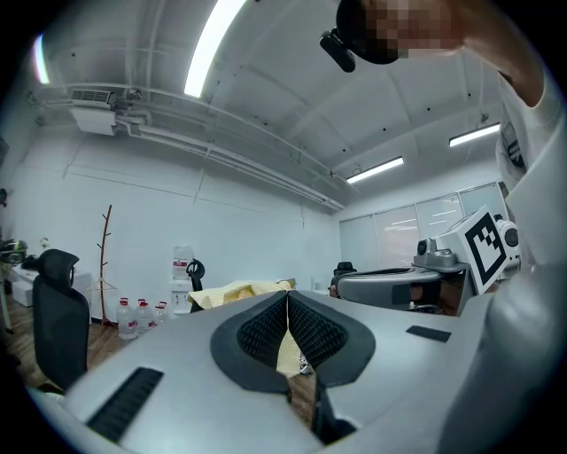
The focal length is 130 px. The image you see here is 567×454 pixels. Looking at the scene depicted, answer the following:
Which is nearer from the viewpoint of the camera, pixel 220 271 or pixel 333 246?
pixel 220 271

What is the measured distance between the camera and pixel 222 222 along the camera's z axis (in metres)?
2.177

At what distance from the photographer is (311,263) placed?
3.189 m

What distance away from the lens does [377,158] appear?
275.8cm

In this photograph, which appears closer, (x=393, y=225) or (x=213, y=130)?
(x=213, y=130)

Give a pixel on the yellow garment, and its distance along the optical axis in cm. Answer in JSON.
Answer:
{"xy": [239, 293], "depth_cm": 23.7}

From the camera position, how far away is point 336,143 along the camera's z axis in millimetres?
2712

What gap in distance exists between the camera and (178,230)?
5.599 feet

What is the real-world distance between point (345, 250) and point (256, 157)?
3.394 metres

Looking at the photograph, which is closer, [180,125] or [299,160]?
[180,125]

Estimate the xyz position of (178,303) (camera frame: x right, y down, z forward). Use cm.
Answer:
(-144.5, 107.1, 138.1)

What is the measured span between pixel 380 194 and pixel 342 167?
49.49 inches

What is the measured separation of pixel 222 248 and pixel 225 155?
4.992 ft

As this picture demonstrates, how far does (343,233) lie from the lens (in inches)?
149.68

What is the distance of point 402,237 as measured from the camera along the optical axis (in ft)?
8.160

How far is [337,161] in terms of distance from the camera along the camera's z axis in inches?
121.19

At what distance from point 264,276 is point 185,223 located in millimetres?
1648

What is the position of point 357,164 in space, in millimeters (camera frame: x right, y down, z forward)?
(1828, -1529, 2944)
